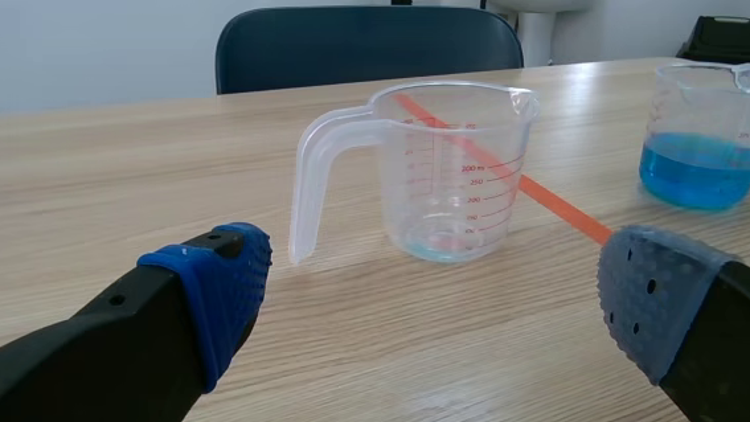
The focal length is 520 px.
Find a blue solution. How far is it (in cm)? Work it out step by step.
Position in the image: (691, 169)
Opposite edges: (692, 206), (706, 136)
Size in the image = sqrt((706 - 692)**2 + (206 - 136)**2) = 71 px
True size ~ 5.1 cm
Distance = focal length * true size / size in the image = 520 * 5.1 / 71 = 37.4 cm
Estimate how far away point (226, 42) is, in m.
0.666
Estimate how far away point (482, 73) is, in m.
0.724
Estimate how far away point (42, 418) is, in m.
0.066
